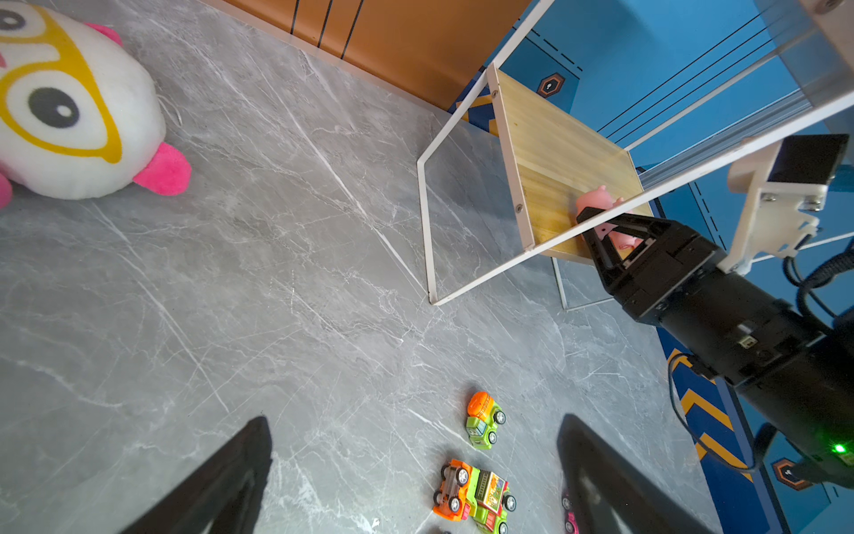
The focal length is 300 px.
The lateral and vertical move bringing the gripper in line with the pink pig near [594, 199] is 17.2 cm right and 0.8 cm up.
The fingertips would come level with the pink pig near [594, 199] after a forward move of 22.3 cm.
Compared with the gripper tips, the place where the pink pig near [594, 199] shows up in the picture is higher.
